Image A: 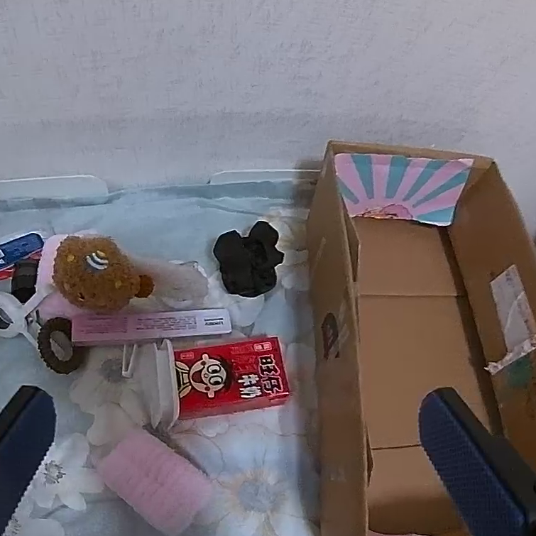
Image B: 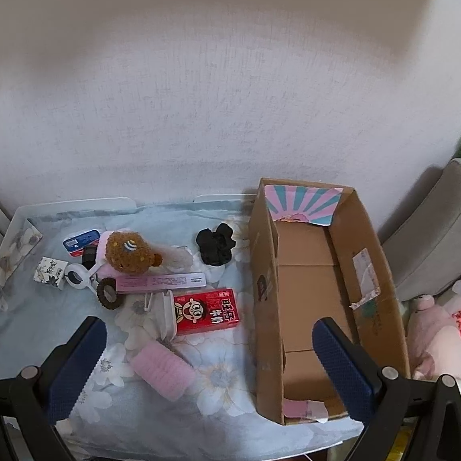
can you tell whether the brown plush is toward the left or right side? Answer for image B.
left

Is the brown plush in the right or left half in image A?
left

